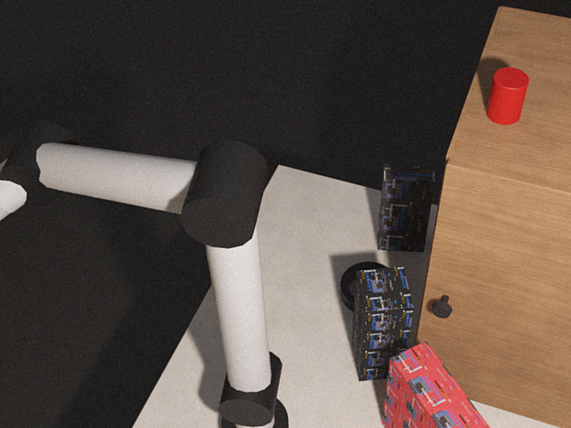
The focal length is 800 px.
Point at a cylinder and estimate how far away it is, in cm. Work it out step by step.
Location: (507, 95)
Opposite edges: (499, 124), (513, 68)
Size in pixels = sqrt((513 - 499)^2 + (124 - 68)^2) = 58 px
True size: about 6.8 cm
Distance = focal length * true size / size in pixels = 800 * 6.8 / 58 = 93.8 cm
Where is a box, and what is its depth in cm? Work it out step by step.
Location: (405, 207)
Opposite edges: (380, 205), (429, 210)
Size in pixels = sqrt((429 - 380)^2 + (210 - 205)^2) = 49 px
True size: about 8.5 cm
Distance = focal length * true size / size in pixels = 800 * 8.5 / 49 = 138.8 cm
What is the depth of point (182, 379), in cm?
130.0
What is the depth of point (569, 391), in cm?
114.9
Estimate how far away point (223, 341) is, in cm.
102.0
